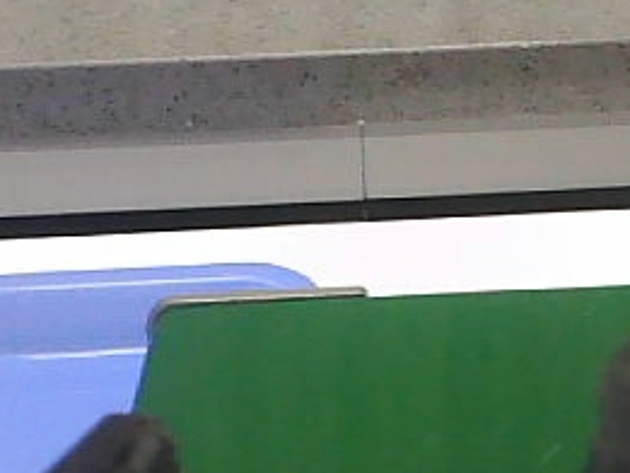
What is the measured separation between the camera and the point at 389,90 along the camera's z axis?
22.61 inches

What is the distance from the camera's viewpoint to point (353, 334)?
416 millimetres

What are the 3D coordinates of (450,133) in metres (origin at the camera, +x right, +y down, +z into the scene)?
(0.068, -0.051, 0.587)

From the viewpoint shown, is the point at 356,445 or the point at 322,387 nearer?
the point at 356,445

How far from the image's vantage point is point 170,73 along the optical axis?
57.3cm

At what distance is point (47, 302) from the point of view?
52.2cm

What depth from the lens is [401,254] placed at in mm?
583

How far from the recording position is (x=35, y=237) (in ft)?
2.049

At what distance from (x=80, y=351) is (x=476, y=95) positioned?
8.74 inches

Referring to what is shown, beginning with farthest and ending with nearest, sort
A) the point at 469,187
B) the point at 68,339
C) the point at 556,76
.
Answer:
1. the point at 469,187
2. the point at 556,76
3. the point at 68,339

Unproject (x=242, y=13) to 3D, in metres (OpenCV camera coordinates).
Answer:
(-0.038, -0.116, 0.617)

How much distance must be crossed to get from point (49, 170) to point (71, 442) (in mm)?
173

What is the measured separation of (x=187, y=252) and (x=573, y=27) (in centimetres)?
22.2

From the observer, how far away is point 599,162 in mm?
592

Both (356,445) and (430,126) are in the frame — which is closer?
(356,445)

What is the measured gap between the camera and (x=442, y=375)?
0.393 metres

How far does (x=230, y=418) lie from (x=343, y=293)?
0.246 ft

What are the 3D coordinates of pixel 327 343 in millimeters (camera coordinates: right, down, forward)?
(4, 37, 412)

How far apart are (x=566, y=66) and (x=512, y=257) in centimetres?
9.6

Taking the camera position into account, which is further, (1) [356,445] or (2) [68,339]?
(2) [68,339]

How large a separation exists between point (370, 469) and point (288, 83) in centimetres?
26.1

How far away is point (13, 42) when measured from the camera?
0.600 m

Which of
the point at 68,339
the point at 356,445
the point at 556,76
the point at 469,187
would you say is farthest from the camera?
the point at 469,187
